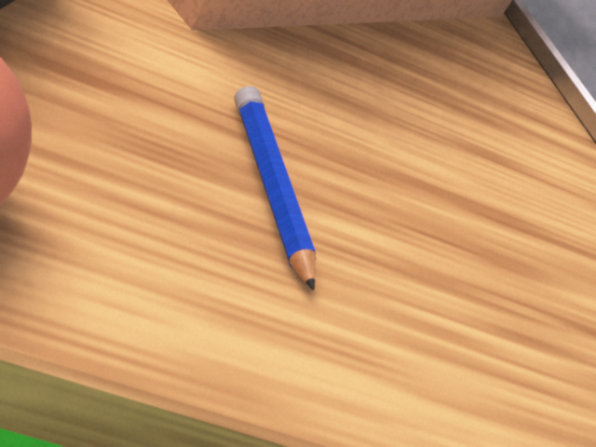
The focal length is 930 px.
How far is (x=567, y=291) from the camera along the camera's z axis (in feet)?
1.074

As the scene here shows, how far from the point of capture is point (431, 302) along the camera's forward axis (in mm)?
291

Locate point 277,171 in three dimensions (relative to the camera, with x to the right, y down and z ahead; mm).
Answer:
(-6, -16, 290)

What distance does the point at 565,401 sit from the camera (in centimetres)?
28.5

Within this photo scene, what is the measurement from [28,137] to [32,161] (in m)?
0.046

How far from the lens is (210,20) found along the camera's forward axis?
0.345 m

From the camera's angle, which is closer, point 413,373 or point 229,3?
point 413,373

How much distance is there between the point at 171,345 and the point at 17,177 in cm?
5.6

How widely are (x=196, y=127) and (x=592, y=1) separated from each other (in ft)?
1.002

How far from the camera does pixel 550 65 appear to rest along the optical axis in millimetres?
447

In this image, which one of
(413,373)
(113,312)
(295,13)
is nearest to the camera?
(113,312)

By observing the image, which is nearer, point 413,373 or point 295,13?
point 413,373

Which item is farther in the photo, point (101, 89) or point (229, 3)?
point (229, 3)

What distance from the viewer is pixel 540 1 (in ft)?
1.584

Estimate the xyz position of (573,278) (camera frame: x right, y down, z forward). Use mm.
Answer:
(99, 20, 335)

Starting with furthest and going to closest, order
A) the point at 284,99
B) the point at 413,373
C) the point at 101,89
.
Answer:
the point at 284,99
the point at 101,89
the point at 413,373

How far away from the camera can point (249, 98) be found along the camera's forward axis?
31.2 cm

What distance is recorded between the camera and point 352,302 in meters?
0.275

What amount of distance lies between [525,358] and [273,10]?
165 mm

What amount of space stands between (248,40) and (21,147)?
158mm

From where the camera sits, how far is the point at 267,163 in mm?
293

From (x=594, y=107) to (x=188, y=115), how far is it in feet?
0.677

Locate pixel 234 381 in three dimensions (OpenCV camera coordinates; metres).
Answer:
(-0.016, 0.040, 0.235)
